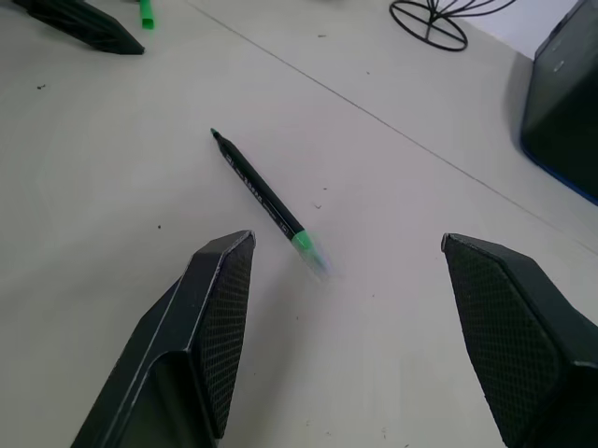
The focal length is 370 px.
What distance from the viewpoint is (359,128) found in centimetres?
32.2

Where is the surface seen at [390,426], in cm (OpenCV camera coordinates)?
(4.4, 9.4, 16.8)

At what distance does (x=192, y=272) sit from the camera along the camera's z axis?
71 mm

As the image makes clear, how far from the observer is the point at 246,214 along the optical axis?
0.234m

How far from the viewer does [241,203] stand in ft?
0.783

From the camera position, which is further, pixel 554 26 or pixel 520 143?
pixel 554 26

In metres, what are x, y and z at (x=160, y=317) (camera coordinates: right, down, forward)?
(-0.023, 0.016, 0.062)

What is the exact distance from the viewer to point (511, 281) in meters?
0.068

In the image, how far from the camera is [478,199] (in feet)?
1.066

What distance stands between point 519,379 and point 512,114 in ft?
1.590

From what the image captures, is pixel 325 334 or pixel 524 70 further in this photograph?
pixel 524 70

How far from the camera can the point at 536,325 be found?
0.198ft

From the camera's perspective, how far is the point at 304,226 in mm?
236

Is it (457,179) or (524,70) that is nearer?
(457,179)

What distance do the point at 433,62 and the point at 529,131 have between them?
0.510ft

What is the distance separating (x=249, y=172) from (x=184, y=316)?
0.182m

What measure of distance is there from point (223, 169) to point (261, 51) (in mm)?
157

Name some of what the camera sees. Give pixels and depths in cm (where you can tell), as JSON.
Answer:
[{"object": "table", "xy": [113, 178]}, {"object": "marker", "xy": [263, 198], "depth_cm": 23.1}]
